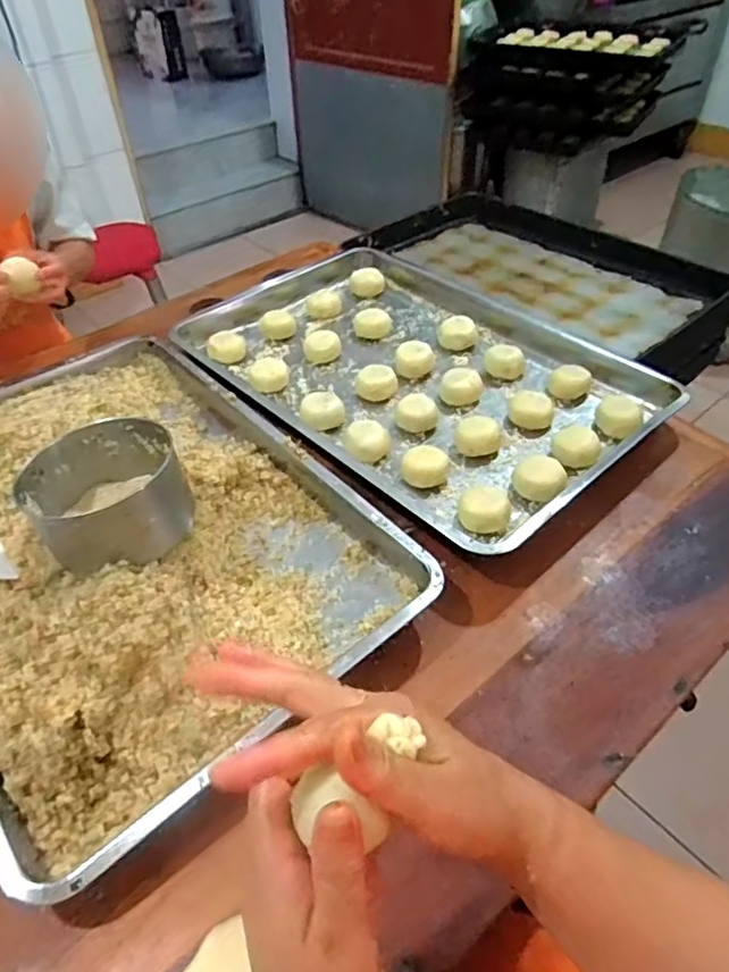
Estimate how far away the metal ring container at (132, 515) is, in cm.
59.7
